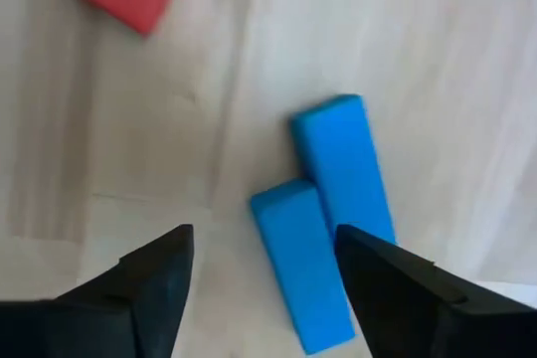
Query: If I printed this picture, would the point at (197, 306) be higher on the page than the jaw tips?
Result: Nope.
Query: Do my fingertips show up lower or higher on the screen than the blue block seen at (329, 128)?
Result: Lower.
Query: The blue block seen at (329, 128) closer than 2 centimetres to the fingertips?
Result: Nope.
